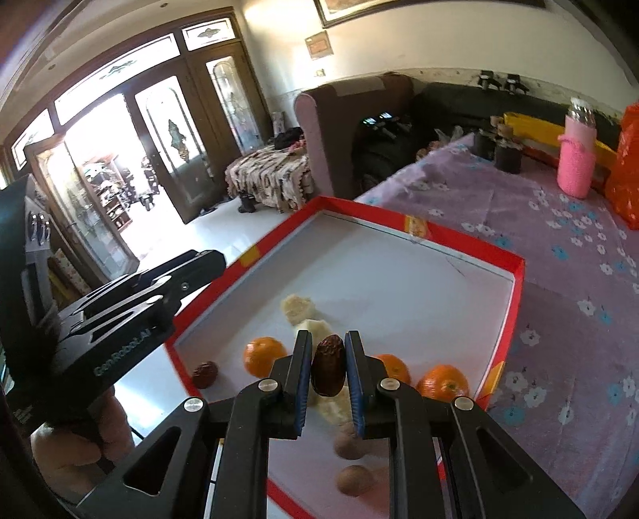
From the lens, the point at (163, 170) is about 2194 millimeters away.
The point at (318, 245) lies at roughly 282 millimeters from the camera.
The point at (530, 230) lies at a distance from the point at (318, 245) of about 279 millimeters.
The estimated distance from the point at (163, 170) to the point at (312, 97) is 2192 millimeters.
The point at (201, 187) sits 2616 millimeters from the camera.
